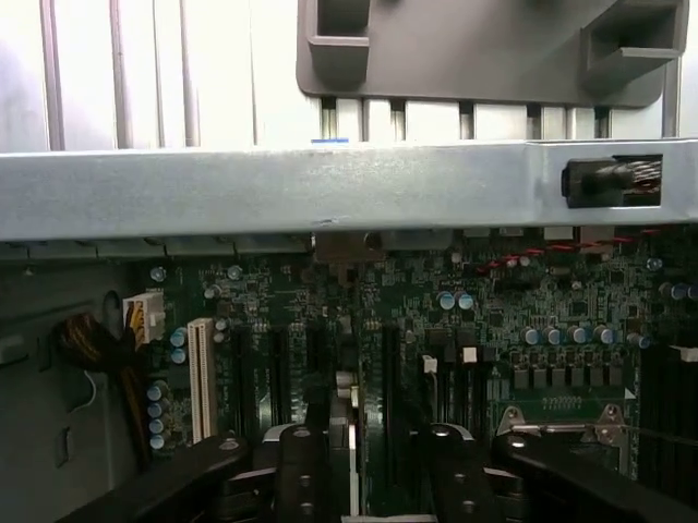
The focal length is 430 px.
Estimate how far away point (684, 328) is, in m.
0.23
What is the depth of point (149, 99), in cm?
24.4
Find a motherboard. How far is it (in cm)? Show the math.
Location: (497, 331)
Edge pixels: (150, 381), (639, 365)
Apparent size = sqrt((639 - 150)**2 + (381 - 365)**2) = 489 px
Physical size ~ 27.0 cm
Distance from the camera = focal length * physical size / apparent size = 430 * 27.0 / 489 = 23.7 cm
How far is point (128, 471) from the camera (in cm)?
22.6
